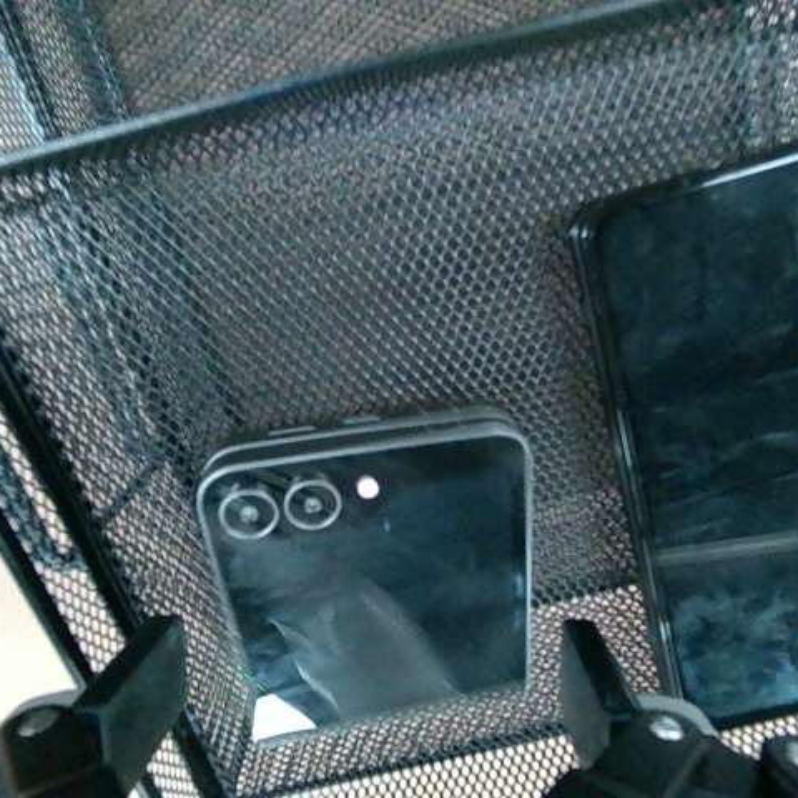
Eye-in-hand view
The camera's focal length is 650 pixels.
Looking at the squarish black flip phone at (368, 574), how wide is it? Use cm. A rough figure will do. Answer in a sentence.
For the squarish black flip phone at (368, 574), the width is 8 centimeters.
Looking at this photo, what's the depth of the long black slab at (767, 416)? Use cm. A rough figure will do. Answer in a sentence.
Relative to the camera, the long black slab at (767, 416) sits at a depth of 15 centimeters.
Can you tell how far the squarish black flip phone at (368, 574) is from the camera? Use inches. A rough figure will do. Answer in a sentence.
The squarish black flip phone at (368, 574) appears at a camera distance of 6 inches.
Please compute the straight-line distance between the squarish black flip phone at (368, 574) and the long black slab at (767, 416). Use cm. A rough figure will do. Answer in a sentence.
The distance of the squarish black flip phone at (368, 574) from the long black slab at (767, 416) is about 10 centimeters.
